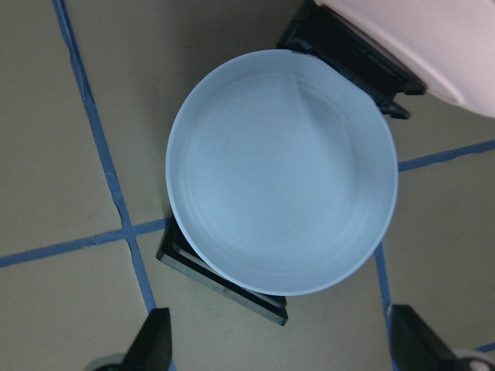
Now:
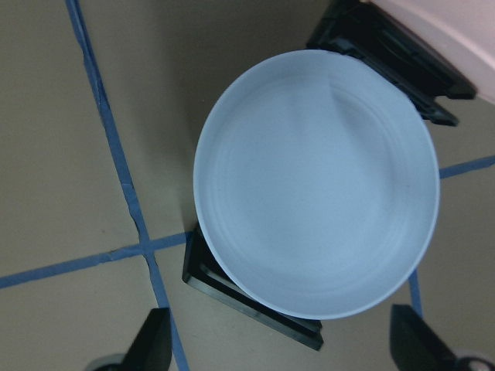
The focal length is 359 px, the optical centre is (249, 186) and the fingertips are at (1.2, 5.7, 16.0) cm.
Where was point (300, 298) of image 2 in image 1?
[268, 277]
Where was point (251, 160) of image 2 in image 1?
[222, 151]
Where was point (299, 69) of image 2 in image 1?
[267, 68]
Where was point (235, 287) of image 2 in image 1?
[207, 267]
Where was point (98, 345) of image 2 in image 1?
[84, 324]
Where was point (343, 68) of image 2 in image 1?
[307, 66]
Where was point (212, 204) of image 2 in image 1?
[184, 190]
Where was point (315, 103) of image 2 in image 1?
[283, 98]
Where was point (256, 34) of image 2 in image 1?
[230, 35]
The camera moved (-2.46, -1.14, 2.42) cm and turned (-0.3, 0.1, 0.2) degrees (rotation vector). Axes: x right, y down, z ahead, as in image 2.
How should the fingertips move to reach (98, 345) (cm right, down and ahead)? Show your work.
In image 1: (84, 324)
Lens distortion: small
Corrected for the turn = (84, 324) rotated by (0.3, -0.1, -0.2) degrees = (84, 323)
Parallax in y = 323 - 345 = -22 px
Pixels from centre = 323 - 186 = 137 px
Depth = (focal length * move down - pixels from centre * move ahead) / parallax = (359 * (-1.14) - 137 * 2.42) / (-22) = (-409.26 - 331.54) / (-22) = -740.8 / (-22) = 33.7 cm
Right of the camera = (x - centre x) * depth / focal length = (98 - 249) * 33.7 / 359 = -14.2 cm
Down from the camera = (y - centre y) * depth / focal length = (345 - 186) * 33.7 / 359 = 14.9 cm
From the fingertips = (right, down, depth) - fingertips = (-14.2, 14.9, 33.7) - (1.2, 5.7, 16.0) = (-15.4, 9.2, 17.7) cm
Would closing now pinch that exact spot? no
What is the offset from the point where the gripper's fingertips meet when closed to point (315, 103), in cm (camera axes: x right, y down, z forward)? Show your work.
In image 1: (283, 98)
Lens distortion: small
Corrected for the turn = (283, 98) rotated by (0.3, -0.1, -0.2) degrees = (282, 96)
Parallax in x = 282 - 315 = -33 px
Pixels from centre = 282 - 249 = 33 px
Depth = (focal length * move right - pixels from centre * move ahead) / parallax = (359 * (-2.46) - 33 * 2.42) / (-33) = (-883.14 - 79.86) / (-33) = -963 / (-33) = 29.2 cm
Right of the camera = (x - centre x) * depth / focal length = (315 - 249) * 29.2 / 359 = 5.4 cm
Down from the camera = (y - centre y) * depth / focal length = (103 - 186) * 29.2 / 359 = -6.8 cm
From the fingertips = (right, down, depth) - fingertips = (5.4, -6.8, 29.2) - (1.2, 5.7, 16.0) = (4.2, -12.5, 13.2) cm
Would closing now pinch that exact spot? no
